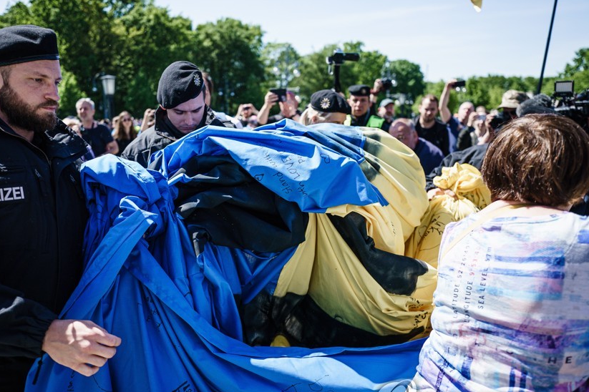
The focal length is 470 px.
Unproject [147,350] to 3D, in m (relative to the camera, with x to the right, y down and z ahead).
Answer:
(-0.52, 0.55, 1.64)

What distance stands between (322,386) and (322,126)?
1.16 metres

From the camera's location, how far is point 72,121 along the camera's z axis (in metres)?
6.68

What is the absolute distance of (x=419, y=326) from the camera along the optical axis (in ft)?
6.67

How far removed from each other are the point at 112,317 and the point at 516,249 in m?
1.34

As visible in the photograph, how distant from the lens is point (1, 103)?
1.66 m

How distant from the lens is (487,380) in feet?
4.28

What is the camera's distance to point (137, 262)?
5.64ft

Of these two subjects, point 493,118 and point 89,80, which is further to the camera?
point 89,80

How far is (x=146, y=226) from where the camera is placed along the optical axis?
1.68m

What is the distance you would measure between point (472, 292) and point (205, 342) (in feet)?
3.01

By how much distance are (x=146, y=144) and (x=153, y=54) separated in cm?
3493

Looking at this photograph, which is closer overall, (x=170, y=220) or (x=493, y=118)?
(x=170, y=220)

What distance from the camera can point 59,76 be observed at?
180 centimetres

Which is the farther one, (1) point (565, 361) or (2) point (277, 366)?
(2) point (277, 366)

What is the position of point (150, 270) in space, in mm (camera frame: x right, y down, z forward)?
(-523, 269, 1687)

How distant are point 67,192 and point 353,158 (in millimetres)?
1172

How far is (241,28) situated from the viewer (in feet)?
142

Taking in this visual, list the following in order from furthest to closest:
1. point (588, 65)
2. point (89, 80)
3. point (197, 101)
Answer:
point (588, 65)
point (89, 80)
point (197, 101)

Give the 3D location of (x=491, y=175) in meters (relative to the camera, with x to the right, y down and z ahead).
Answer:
(0.58, -0.06, 1.44)

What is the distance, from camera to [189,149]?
199 centimetres

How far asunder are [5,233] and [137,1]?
139ft

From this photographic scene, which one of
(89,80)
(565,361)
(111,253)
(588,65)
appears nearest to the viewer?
(565,361)
